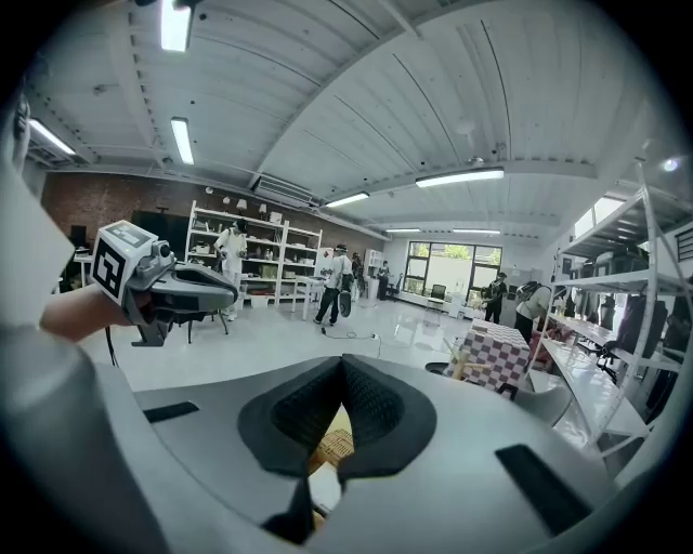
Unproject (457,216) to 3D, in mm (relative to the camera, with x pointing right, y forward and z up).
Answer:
(2702, 3377, 1329)

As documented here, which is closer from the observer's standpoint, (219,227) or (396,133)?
(396,133)

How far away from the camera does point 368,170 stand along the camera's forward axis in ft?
8.46

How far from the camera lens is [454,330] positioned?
11.232 feet

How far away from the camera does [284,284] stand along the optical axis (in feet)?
13.02

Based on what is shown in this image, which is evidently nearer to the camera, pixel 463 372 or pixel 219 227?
pixel 463 372

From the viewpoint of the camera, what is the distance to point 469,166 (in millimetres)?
1738

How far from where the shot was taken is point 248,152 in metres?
2.14

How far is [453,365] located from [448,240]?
15.410ft

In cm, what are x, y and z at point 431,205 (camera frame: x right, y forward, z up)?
(200.0, 338.4, 155.8)

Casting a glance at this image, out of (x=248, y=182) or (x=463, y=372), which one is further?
(x=248, y=182)

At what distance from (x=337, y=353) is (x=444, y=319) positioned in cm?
378.6

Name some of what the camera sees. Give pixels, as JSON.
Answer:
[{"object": "box", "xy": [335, 444]}]

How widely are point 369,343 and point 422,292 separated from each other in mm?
3814

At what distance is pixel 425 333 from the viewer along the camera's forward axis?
10.223ft

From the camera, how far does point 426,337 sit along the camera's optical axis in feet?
9.64

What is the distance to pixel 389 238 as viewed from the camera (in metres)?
5.73

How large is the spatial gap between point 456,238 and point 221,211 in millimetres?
6615
